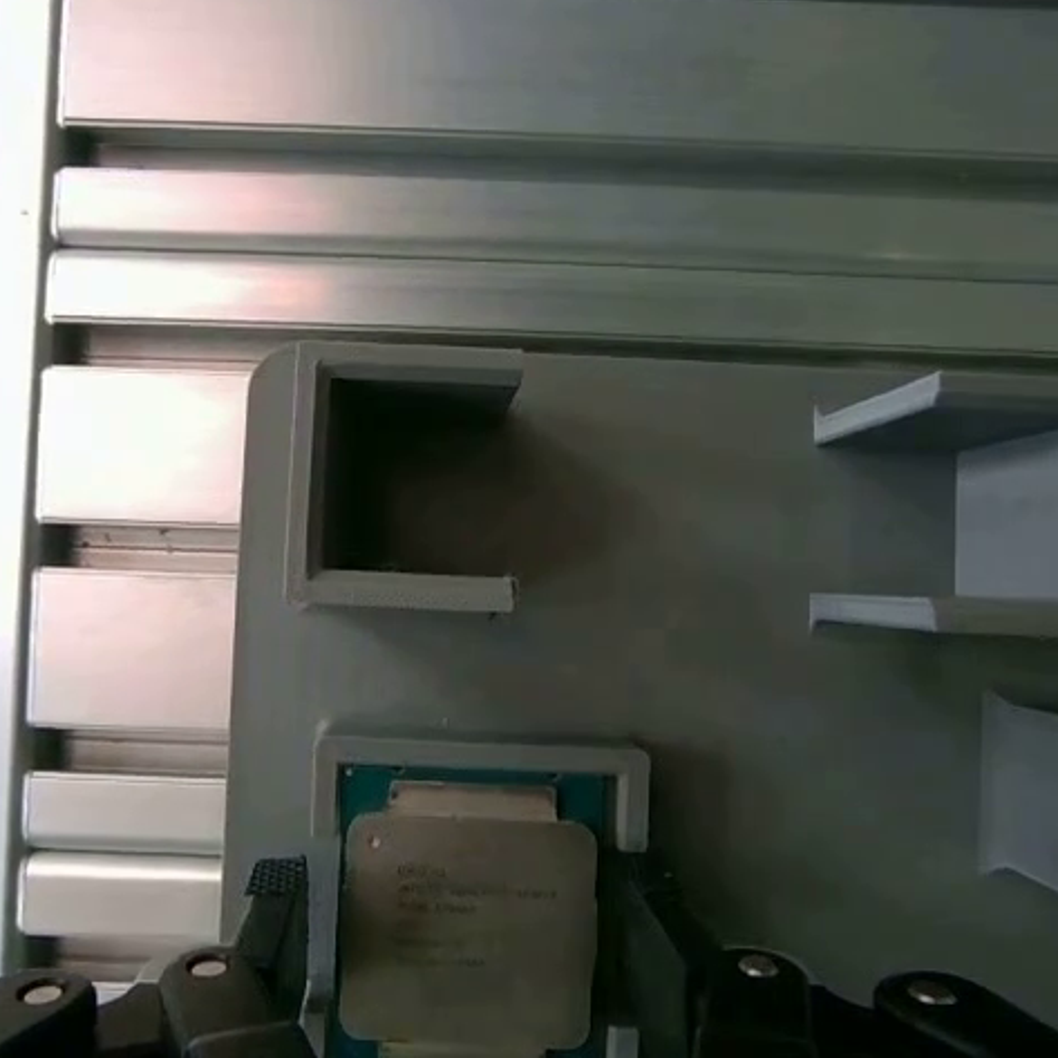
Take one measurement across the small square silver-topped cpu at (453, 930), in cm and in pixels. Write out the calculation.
True size ≈ 4.2 cm
Edges: (342, 925), (596, 938)
Size in pixels = √((596 - 342)² + (938 - 925)²) = 254 px
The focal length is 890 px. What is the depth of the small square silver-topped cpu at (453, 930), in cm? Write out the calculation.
Distance = focal length × true size / size in pixels = 890 × 4.2 / 254 = 14.7 cm
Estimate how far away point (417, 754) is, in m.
0.15
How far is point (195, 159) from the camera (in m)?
0.18
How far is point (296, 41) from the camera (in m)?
0.18
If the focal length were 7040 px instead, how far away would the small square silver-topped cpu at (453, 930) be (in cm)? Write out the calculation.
Distance = focal length × true size / size in pixels = 7040 × 4.2 / 254 = 116.4 cm
